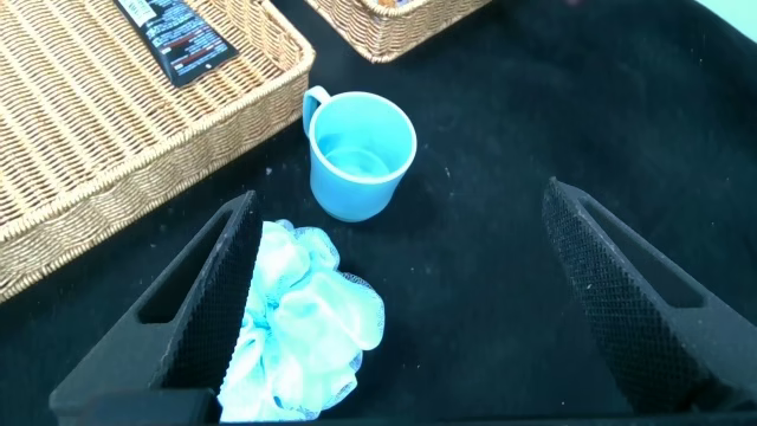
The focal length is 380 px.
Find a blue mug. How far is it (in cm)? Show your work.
Location: (358, 126)
Endpoints: (359, 92), (359, 220)
Apparent span = 220 − 92 = 128 px
Physical span ≈ 10.6 cm
Depth = focal length × physical span / apparent span = 380 × 10.6 / 128 = 31.5 cm
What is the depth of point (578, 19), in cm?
52.7
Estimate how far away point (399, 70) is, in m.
0.43
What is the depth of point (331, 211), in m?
0.33
